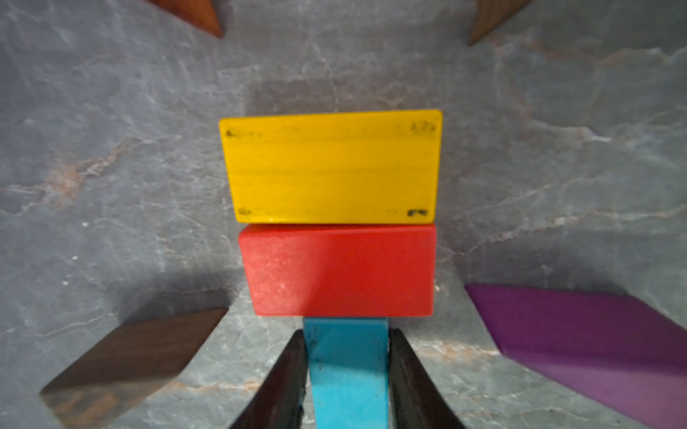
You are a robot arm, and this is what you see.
For the purple wedge at pixel (587,342) versus the long teal bar at pixel (347,367), the item nearer the tool tip is the long teal bar.
The z-distance from the camera to the yellow block at pixel (330,167) is 68mm.
For the jaws to point directly at the yellow block at pixel (330,167), the camera frame direction is up.
The lateral offset of the yellow block at pixel (330,167) from the gripper fingertips is 4mm left.
Pointing the fingers straight at the red block at pixel (338,271) calls for a shift of 2mm left and 38mm up.
The range from the camera to the red block at pixel (338,271) is 75mm.
Horizontally, the brown wedge at pixel (130,356) is offset from the gripper to the left.
